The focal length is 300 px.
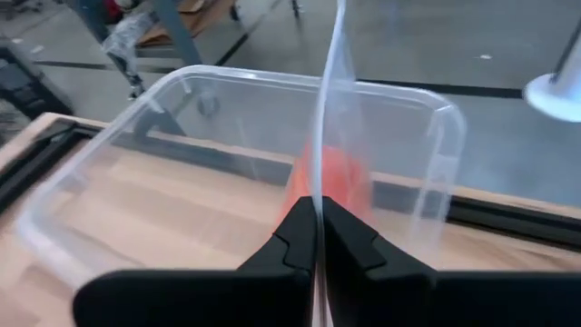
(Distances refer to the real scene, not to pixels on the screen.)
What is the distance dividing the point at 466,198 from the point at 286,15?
2.28 metres

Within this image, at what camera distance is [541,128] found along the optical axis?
3.718 ft

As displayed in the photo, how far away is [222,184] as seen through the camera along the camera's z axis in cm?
37.9

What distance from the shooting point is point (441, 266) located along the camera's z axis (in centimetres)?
25.6

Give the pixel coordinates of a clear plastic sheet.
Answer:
(331, 108)

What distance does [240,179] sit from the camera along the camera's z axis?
377mm

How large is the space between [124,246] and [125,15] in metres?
1.69

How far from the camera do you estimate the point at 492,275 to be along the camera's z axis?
0.04 m

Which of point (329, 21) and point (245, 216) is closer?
point (245, 216)

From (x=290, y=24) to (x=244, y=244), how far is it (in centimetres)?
212.4

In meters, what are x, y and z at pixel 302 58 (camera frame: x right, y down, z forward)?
(0.079, -0.634, 1.807)

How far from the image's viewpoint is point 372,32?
182.0 cm

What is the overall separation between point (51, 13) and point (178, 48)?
3951 millimetres

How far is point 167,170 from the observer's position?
42.2 cm

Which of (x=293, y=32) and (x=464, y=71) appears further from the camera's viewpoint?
(x=293, y=32)

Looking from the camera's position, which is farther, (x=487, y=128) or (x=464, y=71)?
(x=464, y=71)

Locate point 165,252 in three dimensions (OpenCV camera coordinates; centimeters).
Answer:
(-14.1, 10.3, 33.4)

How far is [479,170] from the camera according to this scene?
107.9cm
